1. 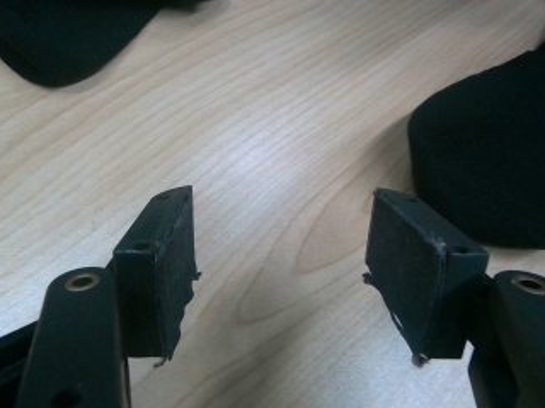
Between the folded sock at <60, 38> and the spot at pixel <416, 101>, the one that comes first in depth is the folded sock at <60, 38>.
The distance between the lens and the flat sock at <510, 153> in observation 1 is 17.5cm.
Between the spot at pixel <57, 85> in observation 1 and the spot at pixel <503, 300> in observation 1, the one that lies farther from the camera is the spot at pixel <57, 85> in observation 1.
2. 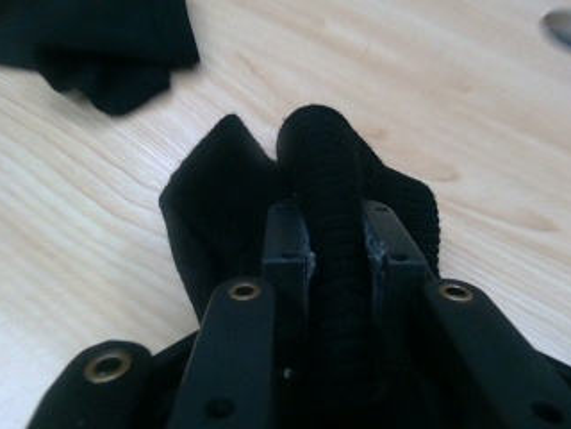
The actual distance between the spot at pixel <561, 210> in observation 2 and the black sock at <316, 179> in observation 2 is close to 15.2cm.
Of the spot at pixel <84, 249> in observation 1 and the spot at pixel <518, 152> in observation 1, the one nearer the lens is the spot at pixel <84, 249> in observation 1.
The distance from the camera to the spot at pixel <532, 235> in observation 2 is 18.1cm.
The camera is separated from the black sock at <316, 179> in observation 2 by 10.7cm.
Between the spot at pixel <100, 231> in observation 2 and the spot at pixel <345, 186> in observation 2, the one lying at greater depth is the spot at pixel <100, 231> in observation 2.
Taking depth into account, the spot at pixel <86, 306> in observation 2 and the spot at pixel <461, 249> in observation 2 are 16.0cm apart.
